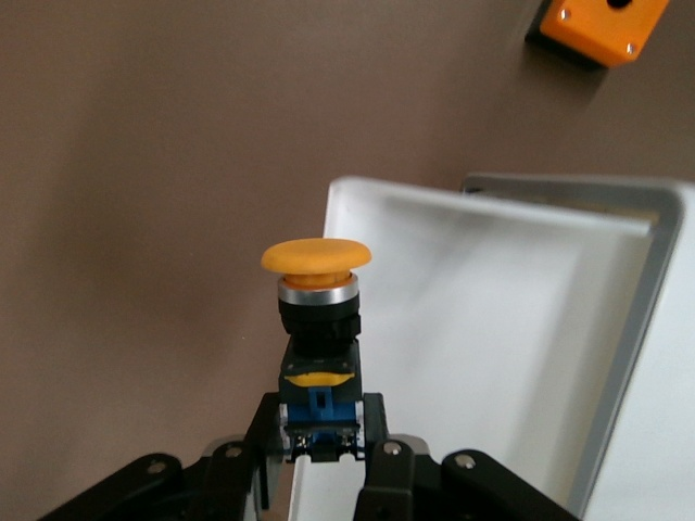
Query: Find a button. Give the pixel, then the depth in cm. Write 'N/A' for anything that's not in the picture.
Result: (316, 294), 14 cm
Query: Give a pixel on the drawer, and its distance along the optical axis in cm. Write 'N/A' for anything that's not in the picture.
Result: (510, 327), 22 cm
Query: What distance is there between the point at (29, 67) and the point at (551, 35)? Answer in cm. No need to be exact.
Result: 48 cm
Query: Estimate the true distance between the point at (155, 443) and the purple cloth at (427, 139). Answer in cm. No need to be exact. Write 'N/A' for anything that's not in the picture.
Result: N/A
Query: Which is nearer in depth, the point at (297, 229) or the point at (336, 263)?
Result: The point at (336, 263)
